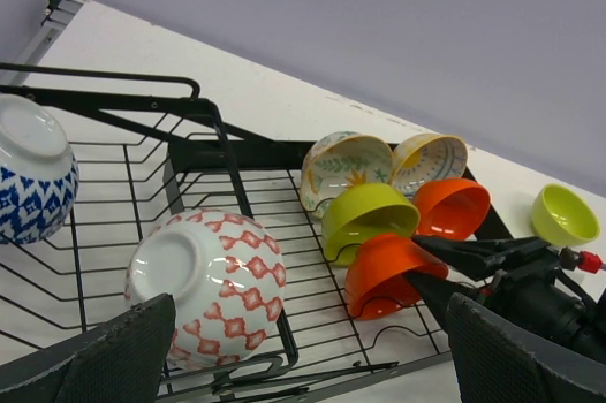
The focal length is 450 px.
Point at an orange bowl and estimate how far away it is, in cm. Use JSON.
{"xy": [377, 258], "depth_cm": 43.3}
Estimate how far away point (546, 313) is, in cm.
35.2
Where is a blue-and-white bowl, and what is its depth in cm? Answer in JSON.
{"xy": [16, 174], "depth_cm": 27.2}
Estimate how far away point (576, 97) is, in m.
0.737
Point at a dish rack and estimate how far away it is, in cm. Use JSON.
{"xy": [144, 157], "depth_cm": 50.2}
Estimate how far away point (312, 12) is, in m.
0.639
